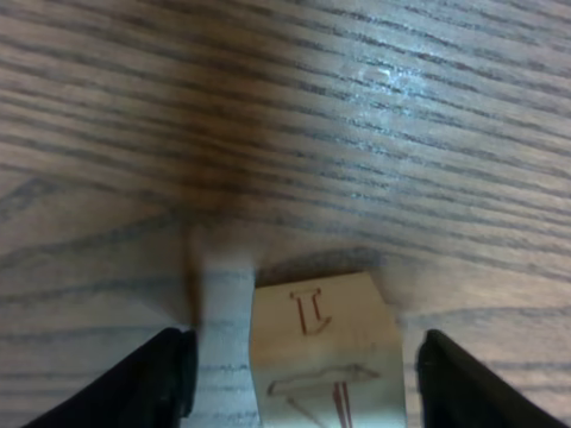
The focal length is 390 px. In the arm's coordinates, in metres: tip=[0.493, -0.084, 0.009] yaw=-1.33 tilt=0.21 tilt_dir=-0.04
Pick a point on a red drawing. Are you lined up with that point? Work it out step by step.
Red drawing: pixel (313, 322)
Where the gripper would land: (290, 351)
Offset right in the picture ≈ 0.005 m
Offset up in the picture ≈ 0.012 m
Picture right, in the arm's axes = (cos(yaw), sin(yaw)) = (cos(-1.33), sin(-1.33)) = (0.238, -0.971)
Picture up, in the arm's axes = (-sin(yaw), cos(yaw)) = (0.971, 0.238)
Move = offset right · picture right + offset up · picture up = 0.005 · (0.238, -0.971) + 0.012 · (0.971, 0.238) = (0.013, -0.002) m
New position = tip + move = (0.493, -0.084) + (0.013, -0.002) = (0.506, -0.086) m
Length of the move = √(0.013² + (-0.002)²) = 0.013 m
Lined up (within 0.02 m)? 0.013 < 0.02, so yes
